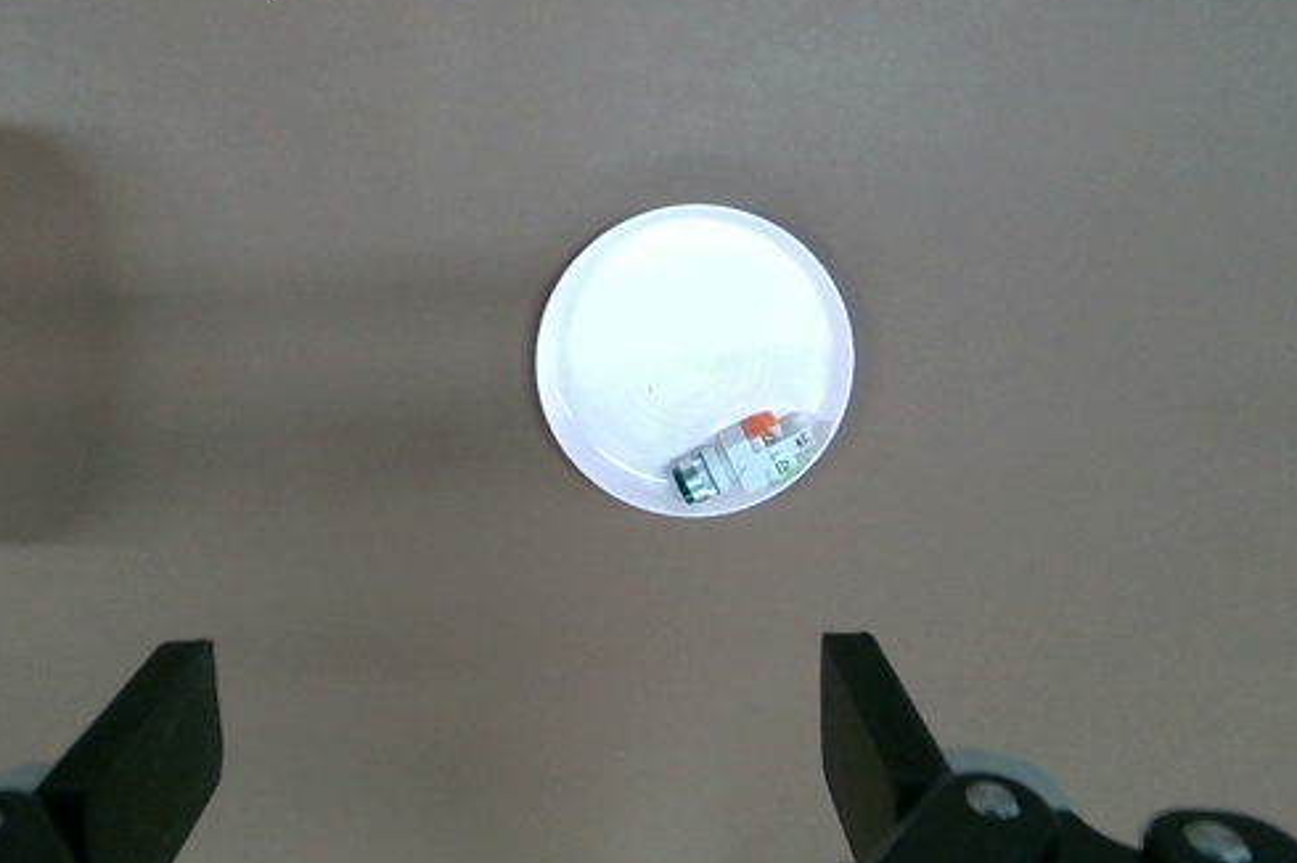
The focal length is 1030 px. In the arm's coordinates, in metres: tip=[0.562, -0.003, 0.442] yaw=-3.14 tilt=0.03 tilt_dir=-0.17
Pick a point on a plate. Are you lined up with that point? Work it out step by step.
Plate: pixel (692, 318)
Going straight down, the gripper lands at: (585, 300)
Gap right in the image ≈ 0.062 m
Gap up in the image ≈ -0.011 m
Image right, in the arm's axes = (cos(yaw), sin(yaw)) = (cos(-3.14), sin(-3.14)) = (-1.000, -0.002)
Image up, in the arm's axes = (-sin(yaw), cos(yaw)) = (0.002, -1.000)
Move = gap right · image right + gap up · image up = 0.062 · (-1.000, -0.002) + (-0.011) · (0.002, -1.000) = (-0.062, 0.011) m
Target = tip + move = (0.562, -0.003) + (-0.062, 0.011) = (0.500, 0.008) m
Length of the move = √((-0.062)² + 0.011²) = 0.063 m
Lined up (within 0.02 m)? 0.063 ≥ 0.02, so no
